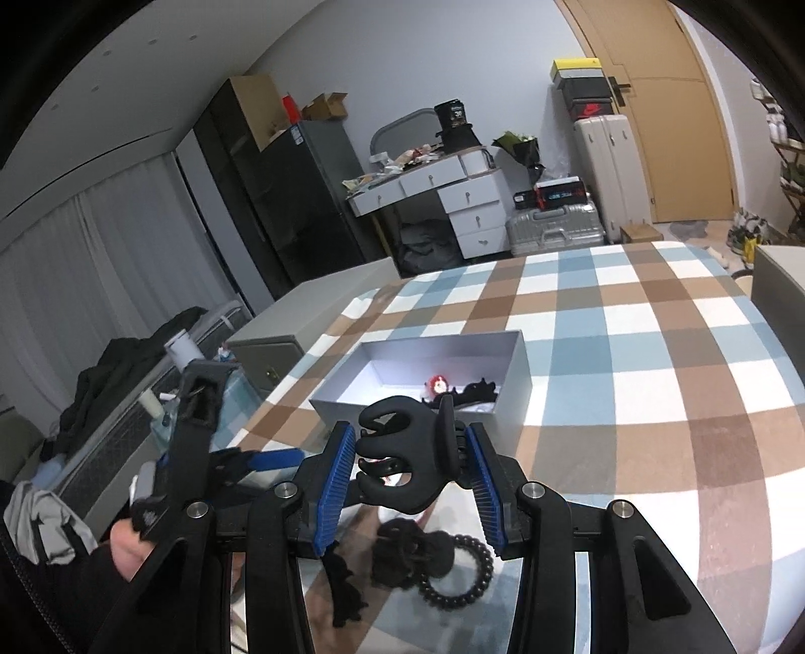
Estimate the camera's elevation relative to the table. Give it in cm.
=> 19.8
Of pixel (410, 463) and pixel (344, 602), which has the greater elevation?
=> pixel (410, 463)
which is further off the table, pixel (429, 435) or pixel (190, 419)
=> pixel (190, 419)
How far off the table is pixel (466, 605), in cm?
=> 0.0
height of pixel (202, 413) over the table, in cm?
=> 14.4
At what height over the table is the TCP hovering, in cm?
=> 10.7
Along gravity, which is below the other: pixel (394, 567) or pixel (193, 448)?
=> pixel (394, 567)
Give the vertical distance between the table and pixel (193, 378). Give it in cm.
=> 16.2
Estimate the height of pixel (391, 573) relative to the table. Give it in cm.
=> 2.1
